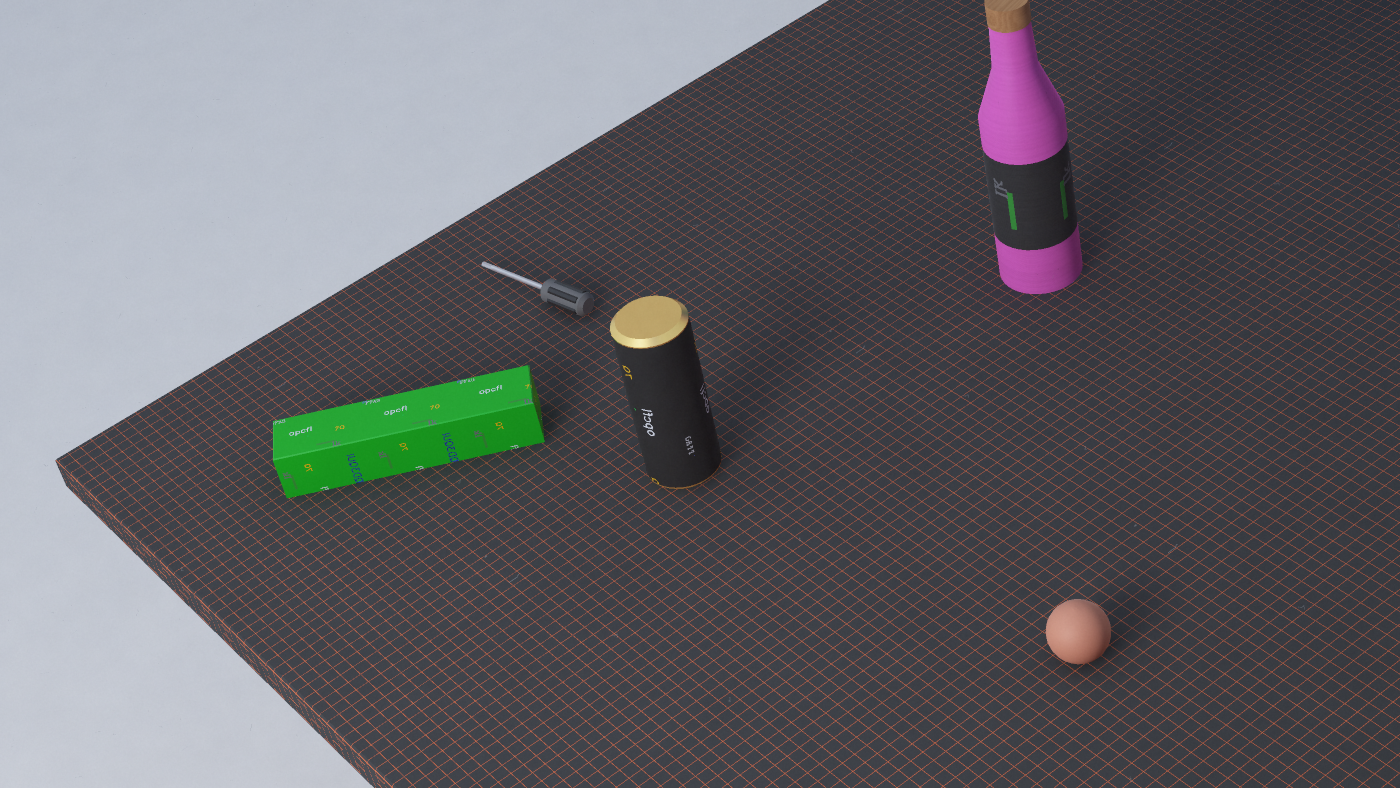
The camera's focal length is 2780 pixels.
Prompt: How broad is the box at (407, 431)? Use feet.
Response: 0.2 feet

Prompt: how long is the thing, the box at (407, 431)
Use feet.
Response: 0.6 feet

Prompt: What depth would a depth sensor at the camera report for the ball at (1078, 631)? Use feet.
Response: 5.5 feet

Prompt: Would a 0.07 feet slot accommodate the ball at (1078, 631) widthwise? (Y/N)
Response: N

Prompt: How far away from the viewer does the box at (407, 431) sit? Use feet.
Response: 6.4 feet

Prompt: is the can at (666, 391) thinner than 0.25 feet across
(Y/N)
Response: Y

